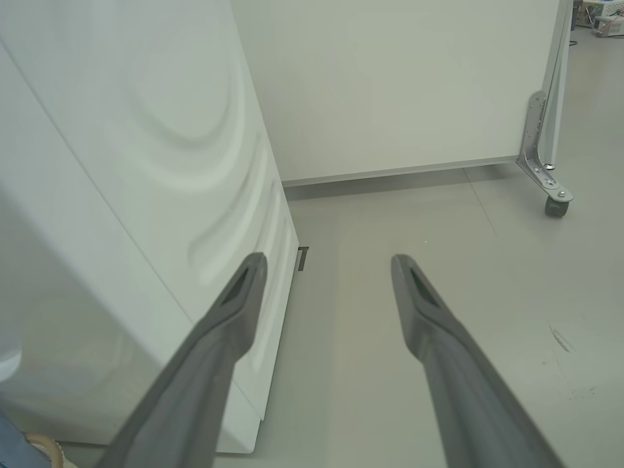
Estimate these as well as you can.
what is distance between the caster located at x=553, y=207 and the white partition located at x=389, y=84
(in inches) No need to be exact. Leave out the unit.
17

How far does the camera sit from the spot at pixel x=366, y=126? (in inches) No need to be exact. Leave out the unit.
29

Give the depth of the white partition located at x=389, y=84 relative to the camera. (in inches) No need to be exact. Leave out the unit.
26

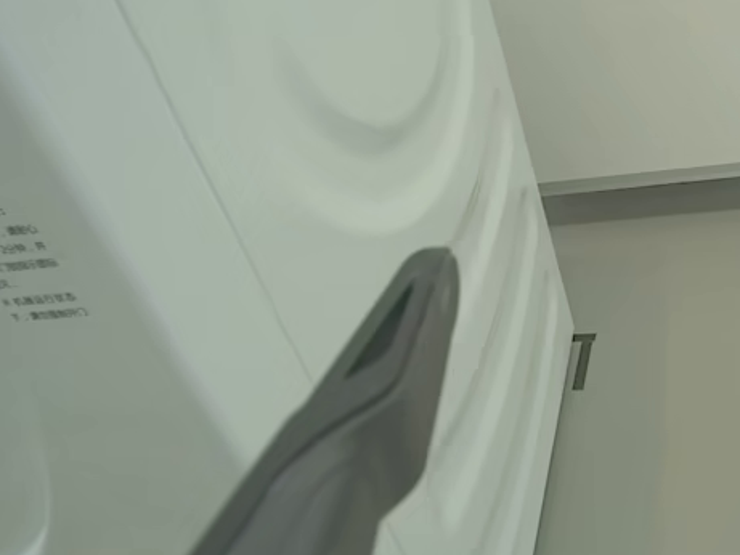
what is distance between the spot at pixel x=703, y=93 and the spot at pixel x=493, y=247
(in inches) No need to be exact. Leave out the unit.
14

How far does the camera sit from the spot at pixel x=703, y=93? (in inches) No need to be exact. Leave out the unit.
30

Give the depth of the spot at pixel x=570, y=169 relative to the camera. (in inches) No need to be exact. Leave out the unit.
34

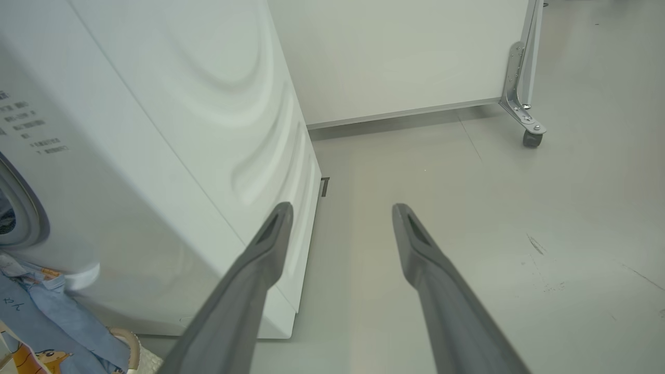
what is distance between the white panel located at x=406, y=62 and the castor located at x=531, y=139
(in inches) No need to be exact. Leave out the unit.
15

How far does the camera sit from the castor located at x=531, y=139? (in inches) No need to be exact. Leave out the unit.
25

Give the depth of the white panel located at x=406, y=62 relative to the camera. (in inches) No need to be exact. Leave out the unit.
27

